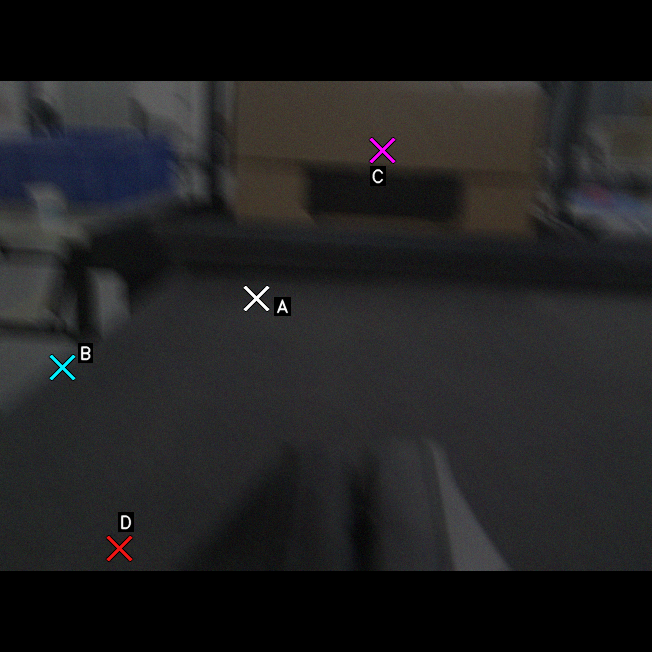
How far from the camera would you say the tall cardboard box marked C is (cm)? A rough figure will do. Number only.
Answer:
93
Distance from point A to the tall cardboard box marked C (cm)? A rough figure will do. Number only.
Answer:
29
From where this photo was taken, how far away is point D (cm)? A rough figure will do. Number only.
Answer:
37
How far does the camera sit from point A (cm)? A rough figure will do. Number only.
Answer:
85
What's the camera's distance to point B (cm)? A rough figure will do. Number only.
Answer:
62
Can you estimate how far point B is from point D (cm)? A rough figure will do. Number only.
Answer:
29
